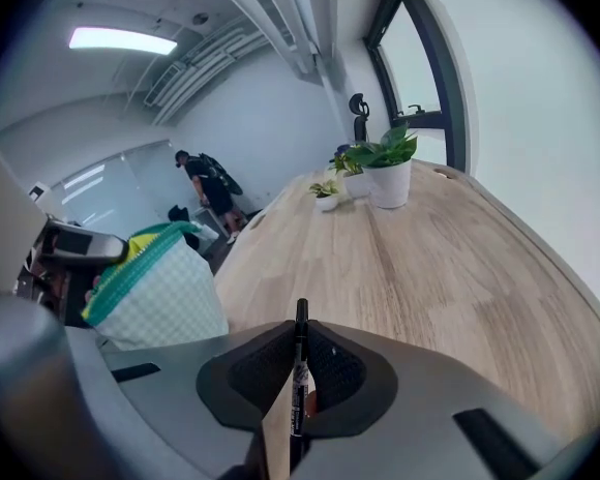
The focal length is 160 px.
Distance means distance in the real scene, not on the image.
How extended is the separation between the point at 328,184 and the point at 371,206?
0.122m

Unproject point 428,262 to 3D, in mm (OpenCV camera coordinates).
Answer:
(180, 30, 180)

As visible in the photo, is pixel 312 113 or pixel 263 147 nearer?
pixel 312 113

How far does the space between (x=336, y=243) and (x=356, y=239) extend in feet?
0.125

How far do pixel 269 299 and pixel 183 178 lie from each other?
3704 millimetres

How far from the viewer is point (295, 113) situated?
83.19 inches

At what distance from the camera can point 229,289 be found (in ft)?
1.027

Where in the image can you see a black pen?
[301,334]

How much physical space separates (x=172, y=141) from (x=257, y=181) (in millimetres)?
2179

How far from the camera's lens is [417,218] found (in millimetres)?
259

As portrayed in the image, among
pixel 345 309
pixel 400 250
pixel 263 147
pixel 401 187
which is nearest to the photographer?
pixel 345 309

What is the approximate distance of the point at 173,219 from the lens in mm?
2250

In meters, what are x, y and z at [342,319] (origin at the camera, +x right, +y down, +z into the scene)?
(0.052, 0.095, 0.172)

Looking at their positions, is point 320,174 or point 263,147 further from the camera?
point 263,147

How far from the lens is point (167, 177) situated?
2.376m

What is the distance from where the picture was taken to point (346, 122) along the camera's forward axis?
1.749 m

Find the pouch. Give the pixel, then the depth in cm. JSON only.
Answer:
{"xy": [165, 292], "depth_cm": 11.8}

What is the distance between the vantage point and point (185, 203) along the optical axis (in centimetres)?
271.6

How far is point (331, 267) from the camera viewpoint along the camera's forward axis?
25.1 centimetres
